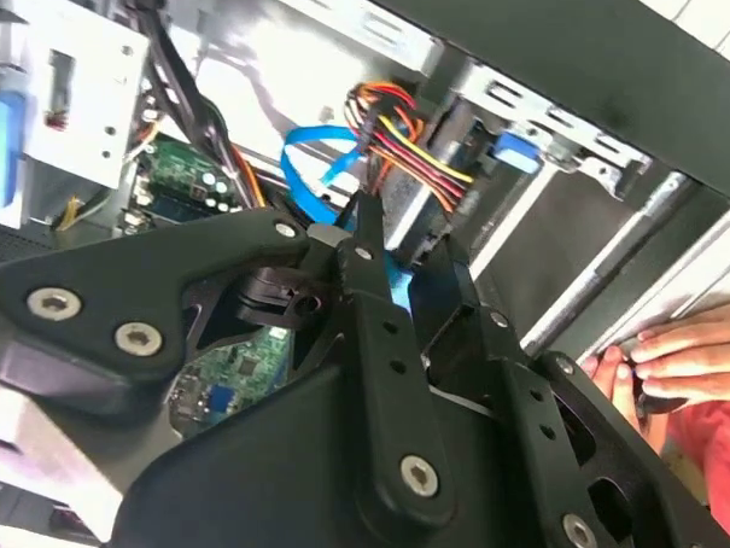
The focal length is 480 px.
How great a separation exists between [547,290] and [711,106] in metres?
0.12

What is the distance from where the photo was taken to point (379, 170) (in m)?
0.29

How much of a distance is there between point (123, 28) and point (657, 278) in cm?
22.6

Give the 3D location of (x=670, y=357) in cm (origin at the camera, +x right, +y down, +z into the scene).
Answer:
(27.5, 7.6, 42.4)

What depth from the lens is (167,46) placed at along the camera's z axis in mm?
190

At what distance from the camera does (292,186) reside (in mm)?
183

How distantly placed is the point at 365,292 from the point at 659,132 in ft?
0.44

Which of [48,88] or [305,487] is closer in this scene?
[305,487]

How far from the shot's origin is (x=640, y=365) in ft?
1.47

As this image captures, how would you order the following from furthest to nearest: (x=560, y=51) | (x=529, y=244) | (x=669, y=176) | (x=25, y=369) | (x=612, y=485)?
(x=529, y=244) → (x=669, y=176) → (x=560, y=51) → (x=612, y=485) → (x=25, y=369)

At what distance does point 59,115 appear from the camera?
0.561 feet

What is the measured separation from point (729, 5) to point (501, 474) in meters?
0.38

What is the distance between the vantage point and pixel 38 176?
19.7cm

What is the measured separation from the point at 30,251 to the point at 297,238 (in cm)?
30.3

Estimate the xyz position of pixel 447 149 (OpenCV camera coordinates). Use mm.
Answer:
(34, -52, 198)

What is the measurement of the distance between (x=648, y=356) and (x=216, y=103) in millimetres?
430

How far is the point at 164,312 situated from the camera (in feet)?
0.24

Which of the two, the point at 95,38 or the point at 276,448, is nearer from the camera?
the point at 276,448

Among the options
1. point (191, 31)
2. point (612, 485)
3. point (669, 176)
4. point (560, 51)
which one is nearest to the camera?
point (612, 485)

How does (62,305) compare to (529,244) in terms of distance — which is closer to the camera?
(62,305)

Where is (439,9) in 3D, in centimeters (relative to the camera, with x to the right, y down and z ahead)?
(2.3, -8.1, 14.3)

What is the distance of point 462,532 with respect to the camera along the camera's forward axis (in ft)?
0.23

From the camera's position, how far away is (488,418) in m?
0.09
